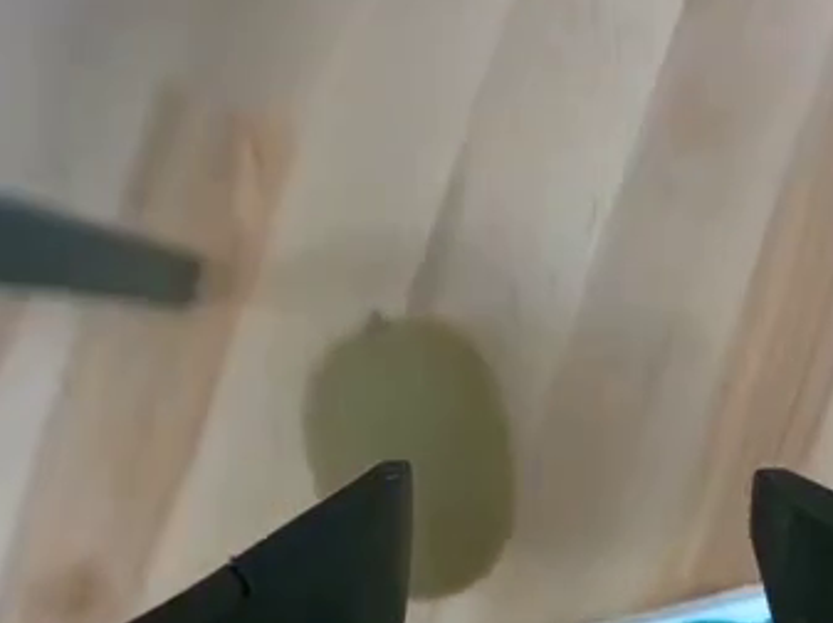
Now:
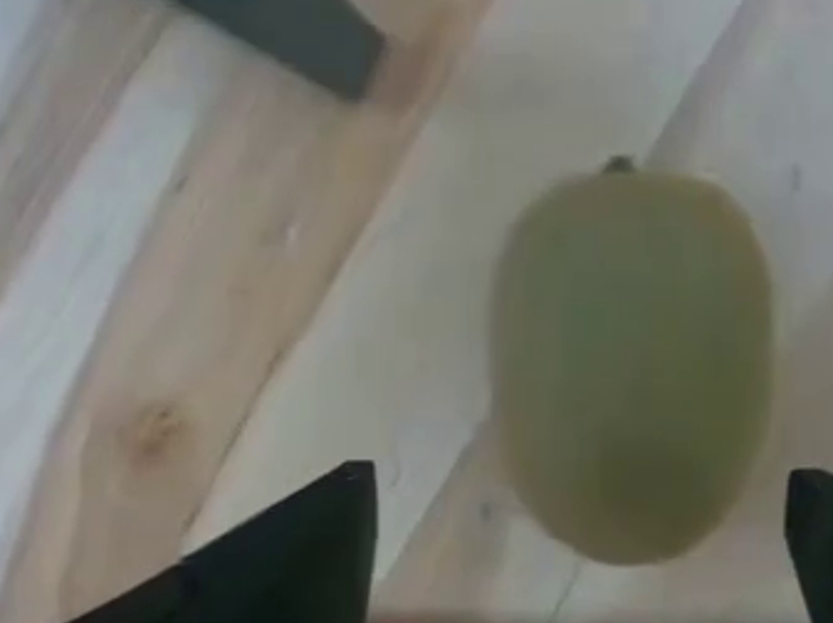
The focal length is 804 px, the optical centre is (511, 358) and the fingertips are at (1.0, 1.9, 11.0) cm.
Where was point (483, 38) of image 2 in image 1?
[275, 241]
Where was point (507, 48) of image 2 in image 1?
[295, 243]
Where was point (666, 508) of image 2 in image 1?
[455, 554]
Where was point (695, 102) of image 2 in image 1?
[434, 254]
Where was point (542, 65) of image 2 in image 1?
[320, 252]
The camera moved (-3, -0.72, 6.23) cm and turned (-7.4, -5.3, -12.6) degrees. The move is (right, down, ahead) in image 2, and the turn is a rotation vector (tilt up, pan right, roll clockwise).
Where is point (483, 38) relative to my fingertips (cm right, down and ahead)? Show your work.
Match in image 1: (275, 241)
Lens distortion: small
Corrected for the turn = (275, 241) rotated by (7.4, 5.3, 12.6) degrees = (390, 95)
Parallax in x = 390 - 483 = -93 px
Pixels from centre = 390 - 511 = -121 px
Depth = (focal length * move right - pixels from centre * move ahead) / parallax = (804 * (-3) - (-121) * 6.23) / (-93) = (-2412 - (-753.83)) / (-93) = -1658.17 / (-93) = 17.8 cm
Right of the camera = (x - centre x) * depth / focal length = (483 - 511) * 17.8 / 804 = -0.6 cm
Down from the camera = (y - centre y) * depth / focal length = (38 - 358) * 17.8 / 804 = -7.1 cm
Offset = (right, down, depth) - fingertips = (-0.6, -7.1, 17.8) - (1.0, 1.9, 11.0) = (-1.6, -9.0, 6.8) cm
Would the fingertips close on that exact spot? no
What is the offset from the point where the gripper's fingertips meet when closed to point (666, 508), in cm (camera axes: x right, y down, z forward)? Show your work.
Match in image 1: (455, 554)
Lens distortion: small
Corrected for the turn = (455, 554) rotated by (7.4, 5.3, 12.6) degrees = (500, 439)
Parallax in x = 500 - 666 = -166 px
Pixels from centre = 500 - 511 = -11 px
Depth = (focal length * move right - pixels from centre * move ahead) / parallax = (804 * (-3) - (-11) * 6.23) / (-166) = (-2412 - (-68.53)) / (-166) = -2343.47 / (-166) = 14.1 cm
Right of the camera = (x - centre x) * depth / focal length = (666 - 511) * 14.1 / 804 = 2.7 cm
Down from the camera = (y - centre y) * depth / focal length = (508 - 358) * 14.1 / 804 = 2.6 cm
Offset = (right, down, depth) - fingertips = (2.7, 2.6, 14.1) - (1.0, 1.9, 11.0) = (1.7, 0.7, 3.1) cm
Would the fingertips close on that exact spot? no
